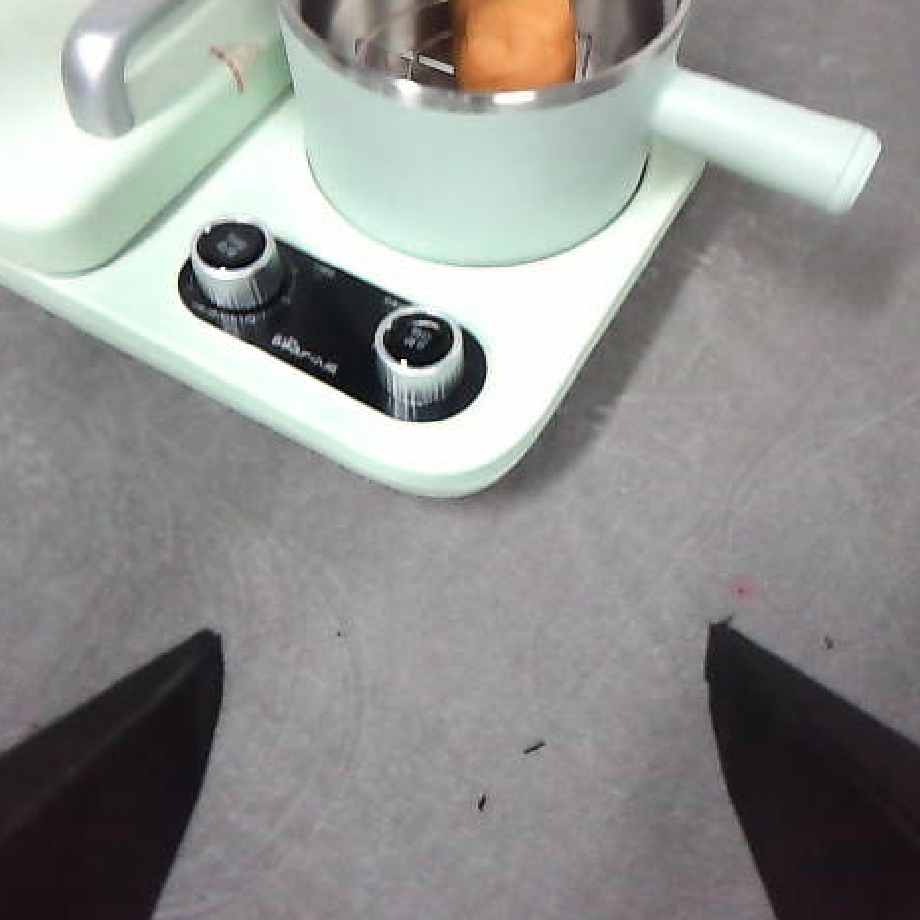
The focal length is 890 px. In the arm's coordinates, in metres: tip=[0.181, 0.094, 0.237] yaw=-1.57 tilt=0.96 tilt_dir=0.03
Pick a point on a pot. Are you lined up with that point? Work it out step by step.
Pot: pixel (451, 174)
Where the gripper would land, going straight down: (482, 886)
Offset right in the image ~ -0.011 m
Offset up in the image ~ 0.221 m
Image right, in the arm's axes = (cos(yaw), sin(yaw)) = (cos(-1.57), sin(-1.57)) = (0.001, -1.000)
Image up, in the arm's axes = (-sin(yaw), cos(yaw)) = (1.000, 0.001)
Move = offset right * image right + offset up * image up = -0.011 * (0.001, -1.000) + 0.221 * (1.000, 0.001) = (0.221, 0.011) m
New position = tip + move = (0.181, 0.094) + (0.221, 0.011) = (0.402, 0.105) m
Length of the move = sqrt(0.221**2 + 0.011**2) = 0.221 m
Lined up (within 0.02 m)? 0.221 >= 0.02, so no
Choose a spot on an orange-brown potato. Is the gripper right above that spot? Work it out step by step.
Orange-brown potato: pixel (512, 16)
Where the gripper would land, going straight down: (482, 886)
Offset right in the image ~ 0.012 m
Offset up in the image ~ 0.271 m
Image right, in the arm's axes = (cos(yaw), sin(yaw)) = (cos(-1.57), sin(-1.57)) = (0.001, -1.000)
Image up, in the arm's axes = (-sin(yaw), cos(yaw)) = (1.000, 0.001)
Move = offset right * image right + offset up * image up = 0.012 * (0.001, -1.000) + 0.271 * (1.000, 0.001) = (0.271, -0.012) m
New position = tip + move = (0.181, 0.094) + (0.271, -0.012) = (0.452, 0.082) m
Length of the move = sqrt(0.271**2 + (-0.012)**2) = 0.271 m
Lined up (within 0.02 m)? 0.271 >= 0.02, so no
